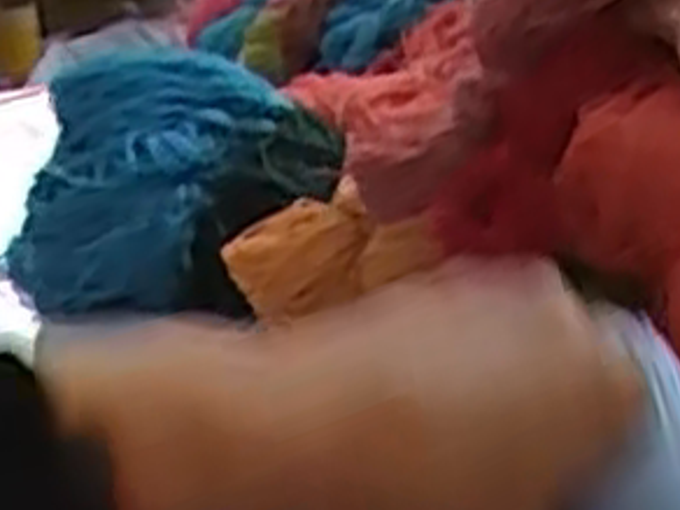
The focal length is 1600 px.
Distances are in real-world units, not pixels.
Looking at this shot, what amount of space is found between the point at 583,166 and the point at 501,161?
0.03 metres

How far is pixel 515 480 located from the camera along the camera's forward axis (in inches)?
15.07

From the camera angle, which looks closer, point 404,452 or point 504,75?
point 404,452

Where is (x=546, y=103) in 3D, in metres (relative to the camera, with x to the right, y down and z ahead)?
(0.079, -0.058, 0.613)

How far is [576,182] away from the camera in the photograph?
23.00 inches

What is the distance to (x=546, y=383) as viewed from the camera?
382 millimetres

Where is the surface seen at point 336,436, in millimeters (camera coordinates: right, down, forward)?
(-1, 42, 367)

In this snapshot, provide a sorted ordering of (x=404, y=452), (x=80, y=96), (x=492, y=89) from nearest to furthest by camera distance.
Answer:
(x=404, y=452)
(x=492, y=89)
(x=80, y=96)

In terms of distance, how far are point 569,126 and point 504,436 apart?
0.25 meters

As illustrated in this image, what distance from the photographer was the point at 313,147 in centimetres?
80.0

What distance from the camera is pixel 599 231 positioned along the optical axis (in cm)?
58.1

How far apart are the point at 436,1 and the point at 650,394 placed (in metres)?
0.53

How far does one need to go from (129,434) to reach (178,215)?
1.527ft

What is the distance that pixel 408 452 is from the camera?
37.5cm

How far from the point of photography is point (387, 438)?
37.2 centimetres

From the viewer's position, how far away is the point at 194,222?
792mm

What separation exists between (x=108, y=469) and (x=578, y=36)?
14.20 inches

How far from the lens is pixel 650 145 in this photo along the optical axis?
1.866 ft

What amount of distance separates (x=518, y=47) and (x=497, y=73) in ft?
0.04

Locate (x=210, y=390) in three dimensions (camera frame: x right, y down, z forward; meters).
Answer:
(-0.028, 0.029, 0.351)

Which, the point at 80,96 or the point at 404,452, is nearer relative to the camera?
the point at 404,452

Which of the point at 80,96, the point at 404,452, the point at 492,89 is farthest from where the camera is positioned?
the point at 80,96
